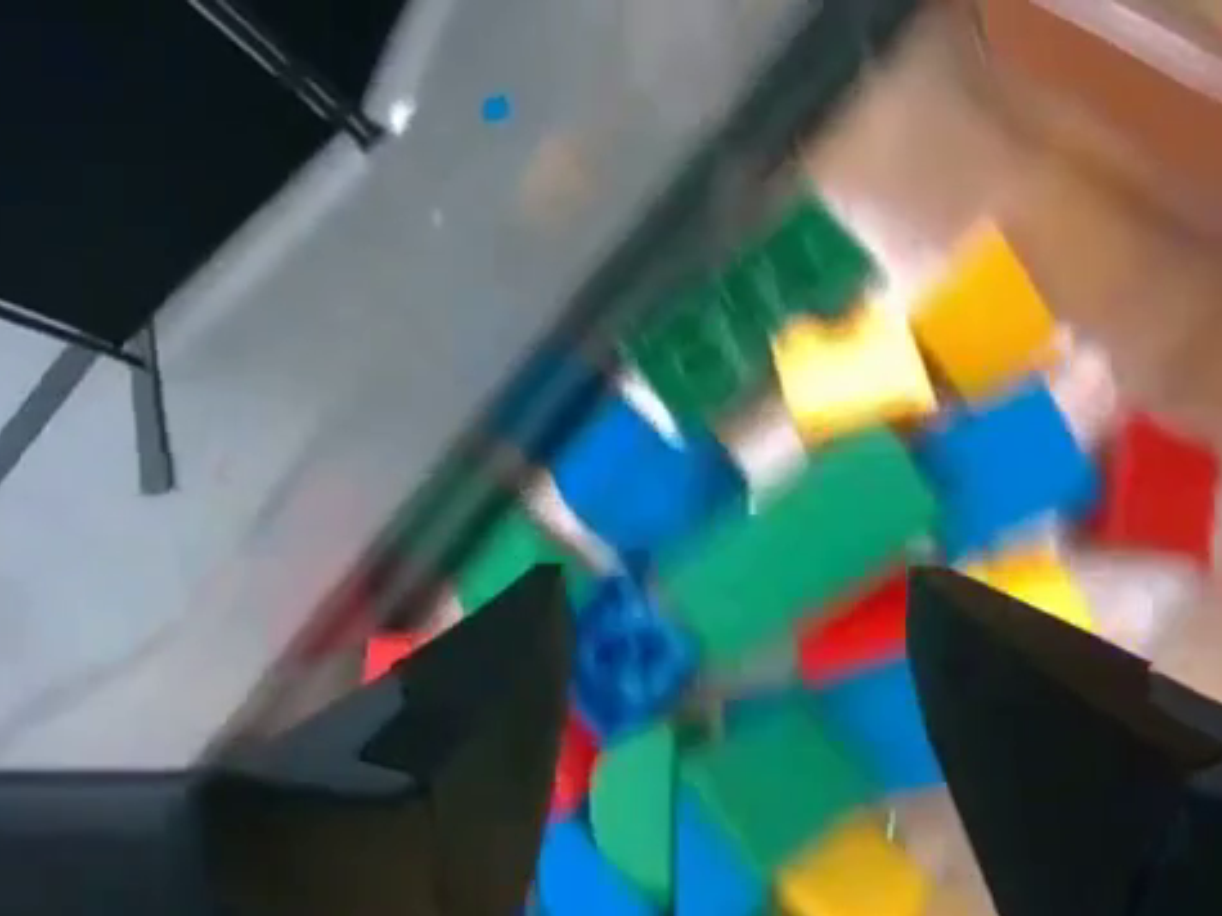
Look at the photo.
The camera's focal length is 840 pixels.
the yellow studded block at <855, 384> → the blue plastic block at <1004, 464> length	3.7 cm
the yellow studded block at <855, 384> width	3.1 cm
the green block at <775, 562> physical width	2.5 cm
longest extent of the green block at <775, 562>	6.0 cm
